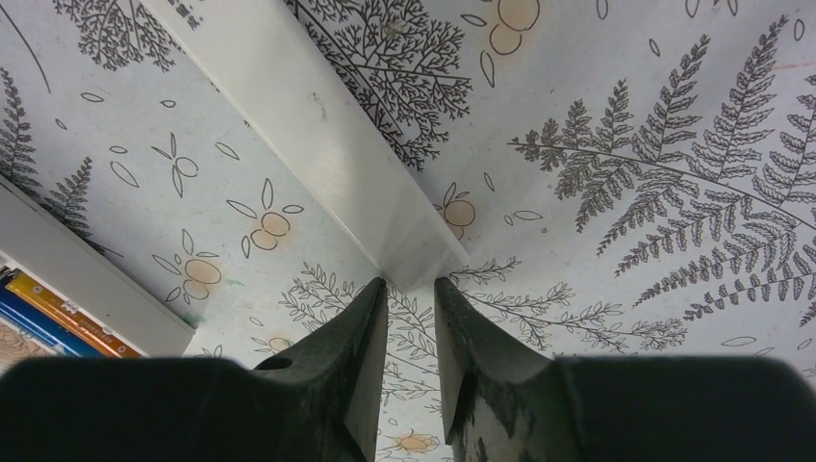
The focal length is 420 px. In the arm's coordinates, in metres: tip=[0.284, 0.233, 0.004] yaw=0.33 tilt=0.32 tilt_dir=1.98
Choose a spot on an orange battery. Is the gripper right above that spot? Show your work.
Orange battery: pixel (24, 286)
Where the gripper would land: (409, 285)
Offset right in the image ≈ -0.117 m
Offset up in the image ≈ 0.017 m
Image right, in the arm's axes = (cos(yaw), sin(yaw)) = (cos(0.33), sin(0.33)) = (0.946, 0.324)
Image up, in the arm's axes = (-sin(yaw), cos(yaw)) = (-0.324, 0.946)
Move = offset right × image right + offset up × image up = -0.117 × (0.946, 0.324) + 0.017 × (-0.324, 0.946) = (-0.116, -0.022) m
New position = tip + move = (0.284, 0.233) + (-0.116, -0.022) = (0.168, 0.211) m
Length of the move = √((-0.116)² + (-0.022)²) = 0.118 m
Lined up (within 0.02 m)? 0.118 ≥ 0.02, so no
